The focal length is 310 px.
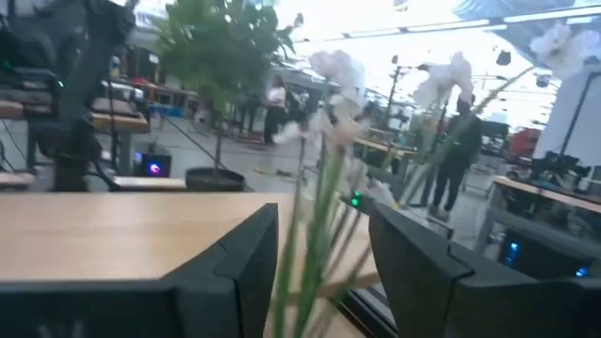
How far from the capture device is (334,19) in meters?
3.971

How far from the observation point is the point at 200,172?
627 mm

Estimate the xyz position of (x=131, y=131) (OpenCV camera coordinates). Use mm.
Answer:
(-912, -191, 1658)

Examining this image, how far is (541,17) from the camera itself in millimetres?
3382

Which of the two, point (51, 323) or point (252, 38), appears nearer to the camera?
point (51, 323)

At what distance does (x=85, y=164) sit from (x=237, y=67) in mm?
349

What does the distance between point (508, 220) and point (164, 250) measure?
277.4 cm

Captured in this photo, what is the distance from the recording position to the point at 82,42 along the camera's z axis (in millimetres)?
544

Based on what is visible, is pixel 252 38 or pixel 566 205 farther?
pixel 566 205

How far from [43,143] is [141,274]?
517 millimetres

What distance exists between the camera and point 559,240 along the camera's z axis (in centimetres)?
216.0

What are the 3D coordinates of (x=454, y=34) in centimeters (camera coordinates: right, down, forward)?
(189.1, -161.0, 367.9)

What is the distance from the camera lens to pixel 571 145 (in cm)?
265.7

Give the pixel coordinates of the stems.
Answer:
[315, 234]

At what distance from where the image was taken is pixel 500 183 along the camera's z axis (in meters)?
2.414

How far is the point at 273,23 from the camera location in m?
0.512

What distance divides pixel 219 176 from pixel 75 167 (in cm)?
26.1
